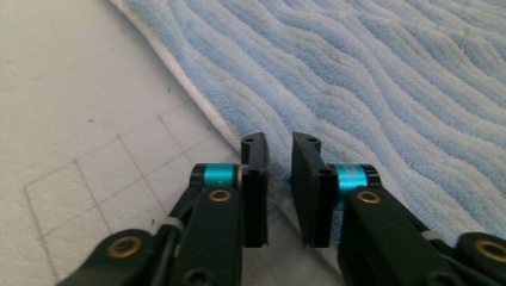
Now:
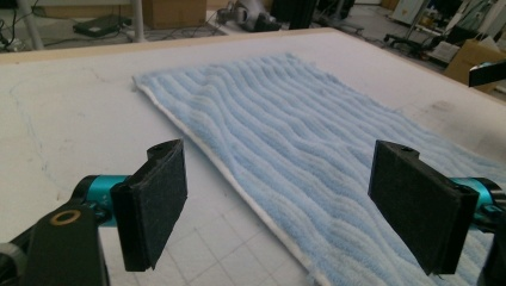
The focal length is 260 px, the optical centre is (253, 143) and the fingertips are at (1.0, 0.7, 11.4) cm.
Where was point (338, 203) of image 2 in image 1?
[327, 96]
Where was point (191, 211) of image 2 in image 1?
[117, 113]
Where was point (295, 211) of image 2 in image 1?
[261, 109]
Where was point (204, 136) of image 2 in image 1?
[140, 10]
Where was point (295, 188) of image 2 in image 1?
[268, 78]
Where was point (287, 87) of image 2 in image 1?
out of view
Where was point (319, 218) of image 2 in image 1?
[297, 119]
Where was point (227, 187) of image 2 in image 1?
[171, 80]
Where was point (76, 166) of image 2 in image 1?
out of view
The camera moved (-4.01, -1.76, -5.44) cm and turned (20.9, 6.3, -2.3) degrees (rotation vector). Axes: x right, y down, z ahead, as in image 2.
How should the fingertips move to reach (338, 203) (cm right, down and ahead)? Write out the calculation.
Same point in image 1: (327, 96)
Lens distortion: small
With the camera's turn undone = (327, 96) rotated by (-20.9, -6.3, 2.3) degrees = (297, 194)
Shift in x = 297 - 338 = -41 px
Pixels from centre = 297 - 253 = 44 px
Depth = (focal length * move right - pixels from centre * move ahead) / shift = (260 * (-4.01) - 44 * (-5.44)) / (-41) = (-1042.6 - (-239.36)) / (-41) = -803.24 / (-41) = 19.6 cm
Right of the camera = (x - centre x) * depth / focal length = (338 - 253) * 19.6 / 260 = 6.4 cm
Down from the camera = (y - centre y) * depth / focal length = (203 - 143) * 19.6 / 260 = 4.5 cm
Offset = (right, down, depth) - fingertips = (6.4, 4.5, 19.6) - (1.0, 0.7, 11.4) = (5.4, 3.8, 8.2) cm
Is that point where the fingertips would close? no
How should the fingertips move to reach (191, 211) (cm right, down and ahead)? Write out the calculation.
Same point in image 1: (117, 113)
Lens distortion: small
With the camera's turn undone = (117, 113) rotated by (-20.9, -6.3, 2.3) degrees = (74, 204)
Shift in x = 74 - 191 = -117 px
Pixels from centre = 74 - 253 = -179 px
Depth = (focal length * move right - pixels from centre * move ahead) / shift = (260 * (-4.01) - (-179) * (-5.44)) / (-117) = (-1042.6 - 973.76) / (-117) = -2016.36 / (-117) = 17.2 cm
Right of the camera = (x - centre x) * depth / focal length = (191 - 253) * 17.2 / 260 = -4.1 cm
Down from the camera = (y - centre y) * depth / focal length = (211 - 143) * 17.2 / 260 = 4.5 cm
Offset = (right, down, depth) - fingertips = (-4.1, 4.5, 17.2) - (1.0, 0.7, 11.4) = (-5.1, 3.8, 5.8) cm
Is that point where the fingertips would close? no
